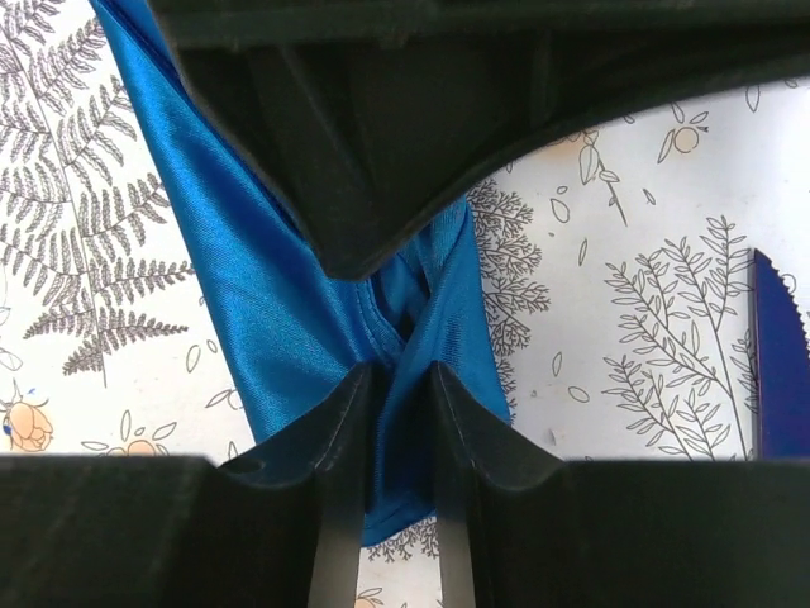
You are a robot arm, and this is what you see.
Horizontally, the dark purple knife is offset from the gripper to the right.
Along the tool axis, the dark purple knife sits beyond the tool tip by 0.2 inches.
